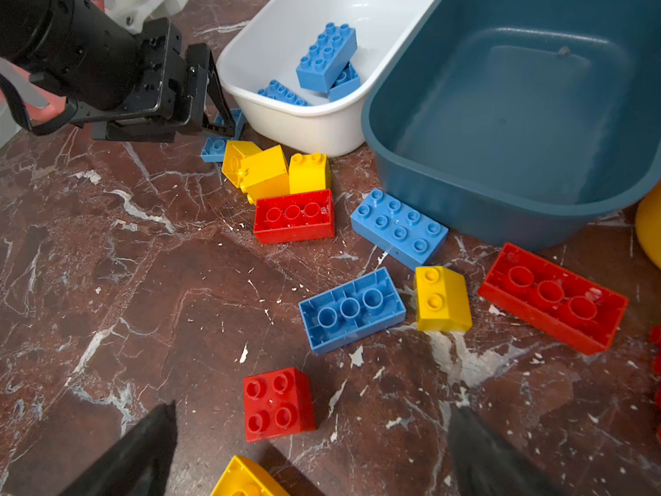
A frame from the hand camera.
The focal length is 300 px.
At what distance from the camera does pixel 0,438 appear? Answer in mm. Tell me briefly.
Along the camera's viewing axis, pixel 0,438 is 221 mm out.
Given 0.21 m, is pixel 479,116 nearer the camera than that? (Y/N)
N
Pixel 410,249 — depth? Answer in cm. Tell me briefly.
The depth of pixel 410,249 is 21.6 cm.
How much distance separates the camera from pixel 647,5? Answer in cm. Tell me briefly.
Pixel 647,5 has a depth from the camera of 25.0 cm.
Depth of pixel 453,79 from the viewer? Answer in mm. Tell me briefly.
Seen from the camera, pixel 453,79 lies at a depth of 300 mm.
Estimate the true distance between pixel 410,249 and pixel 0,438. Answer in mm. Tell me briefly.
The direct distance between pixel 410,249 and pixel 0,438 works out to 349 mm.
